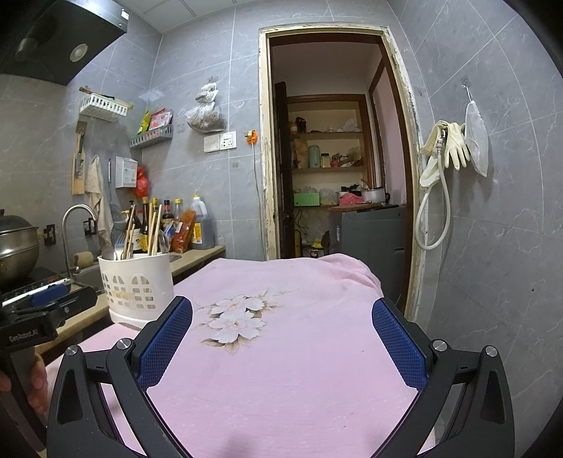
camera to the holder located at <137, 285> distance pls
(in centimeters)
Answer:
I'd say 28.4 cm.
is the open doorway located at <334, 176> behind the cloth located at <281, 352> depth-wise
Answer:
yes
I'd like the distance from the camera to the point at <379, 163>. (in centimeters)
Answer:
About 184.4 cm.
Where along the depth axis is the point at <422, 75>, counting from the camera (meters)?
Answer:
Roughly 0.696 m from the viewpoint.
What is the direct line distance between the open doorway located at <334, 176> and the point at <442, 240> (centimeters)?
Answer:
I'd say 152.1 cm.
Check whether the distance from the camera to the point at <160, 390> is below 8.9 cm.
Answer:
no
